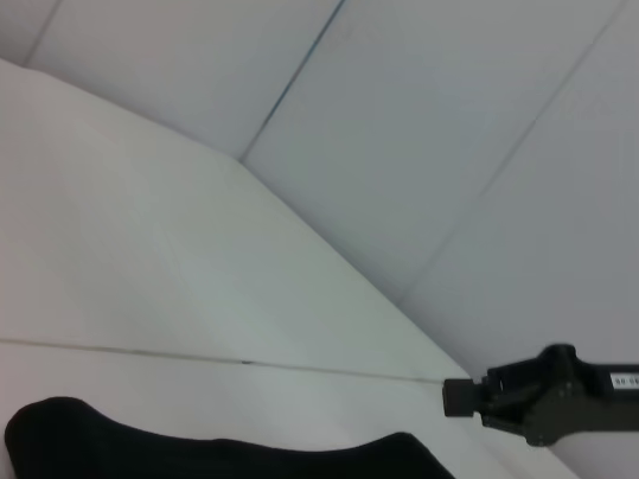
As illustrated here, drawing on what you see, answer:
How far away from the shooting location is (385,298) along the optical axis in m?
1.008

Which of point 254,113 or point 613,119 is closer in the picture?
point 613,119

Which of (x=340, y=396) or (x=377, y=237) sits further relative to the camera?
(x=377, y=237)

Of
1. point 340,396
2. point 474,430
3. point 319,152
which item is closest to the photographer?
point 340,396

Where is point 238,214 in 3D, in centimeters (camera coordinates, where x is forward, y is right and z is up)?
(91.2, -10.2, 3.2)

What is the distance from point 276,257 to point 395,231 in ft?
0.831

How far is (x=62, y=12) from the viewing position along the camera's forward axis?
3.015 ft

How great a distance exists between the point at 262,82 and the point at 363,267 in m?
0.336

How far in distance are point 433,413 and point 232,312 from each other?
0.785 feet

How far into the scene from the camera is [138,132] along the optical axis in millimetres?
957

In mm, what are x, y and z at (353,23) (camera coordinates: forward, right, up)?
(1119, 52, 331)

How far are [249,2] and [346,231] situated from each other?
0.359 m

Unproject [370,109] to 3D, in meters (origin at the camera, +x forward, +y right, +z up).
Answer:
(1.086, 0.076, 0.194)

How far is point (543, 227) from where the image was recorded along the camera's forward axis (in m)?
0.937

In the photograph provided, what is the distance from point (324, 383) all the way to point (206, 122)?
0.622m

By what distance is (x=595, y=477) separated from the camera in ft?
2.804

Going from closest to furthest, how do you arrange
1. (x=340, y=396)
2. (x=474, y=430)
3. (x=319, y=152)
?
(x=340, y=396), (x=474, y=430), (x=319, y=152)

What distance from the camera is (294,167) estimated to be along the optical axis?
3.741 ft

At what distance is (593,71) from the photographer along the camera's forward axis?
932 mm

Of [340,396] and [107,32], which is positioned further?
[107,32]

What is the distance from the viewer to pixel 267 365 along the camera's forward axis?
57.1 centimetres

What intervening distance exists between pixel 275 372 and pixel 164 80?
24.21 inches

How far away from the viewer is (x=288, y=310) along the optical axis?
2.346 ft
